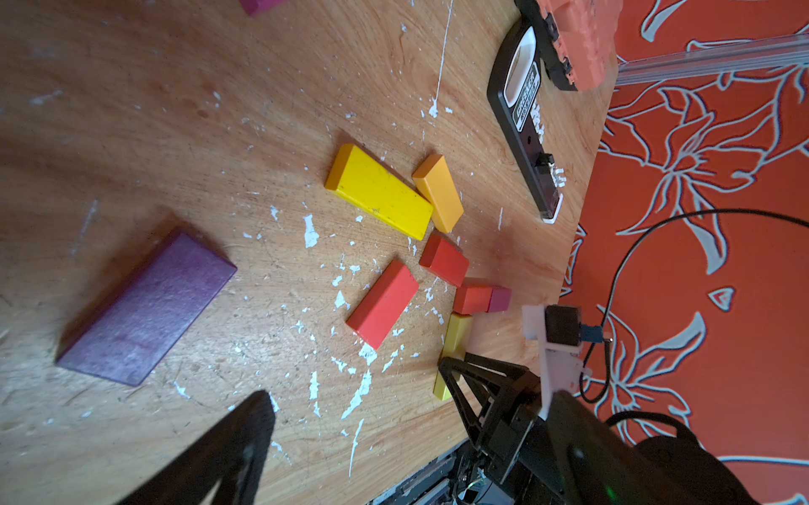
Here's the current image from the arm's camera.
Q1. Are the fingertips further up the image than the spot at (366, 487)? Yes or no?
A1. Yes.

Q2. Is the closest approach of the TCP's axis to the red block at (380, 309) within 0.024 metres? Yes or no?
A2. no

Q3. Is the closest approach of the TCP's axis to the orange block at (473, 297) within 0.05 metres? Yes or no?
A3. no

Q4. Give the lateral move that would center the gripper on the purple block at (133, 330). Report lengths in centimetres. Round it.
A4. 11 centimetres to the left, roughly.

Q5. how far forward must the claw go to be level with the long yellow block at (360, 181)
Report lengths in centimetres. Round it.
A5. Approximately 12 centimetres.

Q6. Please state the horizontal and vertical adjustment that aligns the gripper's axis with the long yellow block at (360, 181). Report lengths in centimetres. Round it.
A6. You'd move 3 centimetres to the left and 4 centimetres up.

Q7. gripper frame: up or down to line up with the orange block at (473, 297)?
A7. For pointing at the orange block at (473, 297), the required vertical shift in gripper coordinates is down.

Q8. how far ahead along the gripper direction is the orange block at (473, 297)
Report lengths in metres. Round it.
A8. Looks like 0.20 metres.

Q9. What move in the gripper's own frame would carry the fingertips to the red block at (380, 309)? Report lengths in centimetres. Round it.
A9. Measured from the fingertips in the gripper's frame, the red block at (380, 309) lies 2 centimetres to the left, 5 centimetres down and 11 centimetres forward.

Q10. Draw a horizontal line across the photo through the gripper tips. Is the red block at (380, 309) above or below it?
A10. In the photo, the red block at (380, 309) is above the gripper tips.

